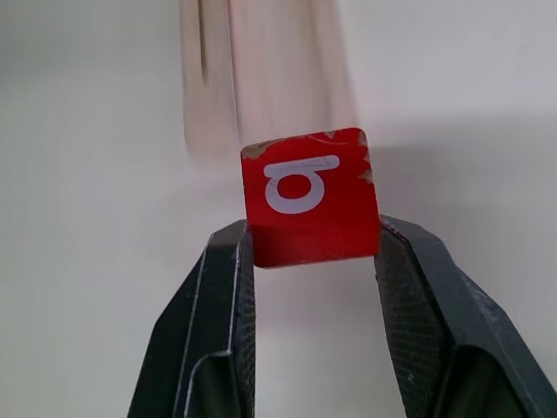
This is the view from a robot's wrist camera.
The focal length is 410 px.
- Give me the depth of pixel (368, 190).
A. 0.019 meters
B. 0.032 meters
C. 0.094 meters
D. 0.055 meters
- C
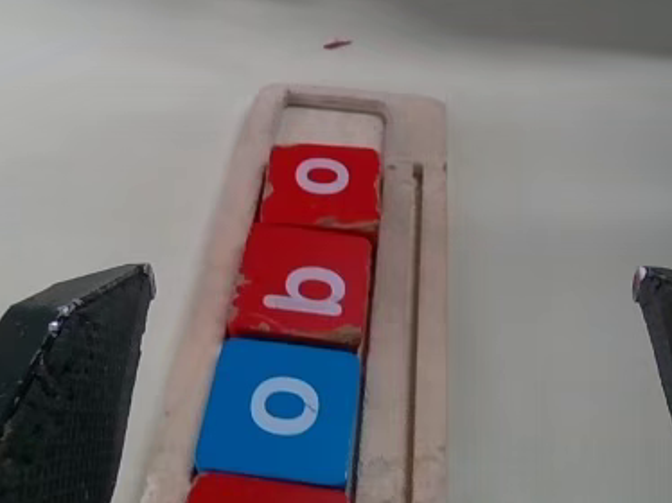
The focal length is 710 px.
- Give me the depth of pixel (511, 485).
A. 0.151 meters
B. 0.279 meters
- A
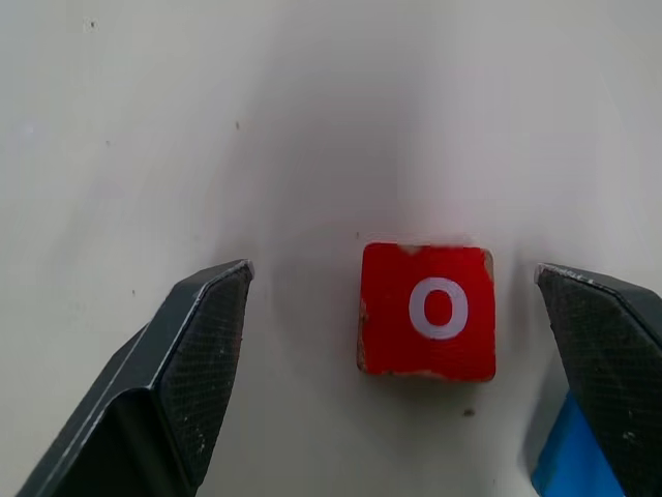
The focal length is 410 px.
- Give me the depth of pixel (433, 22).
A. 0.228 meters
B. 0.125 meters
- B
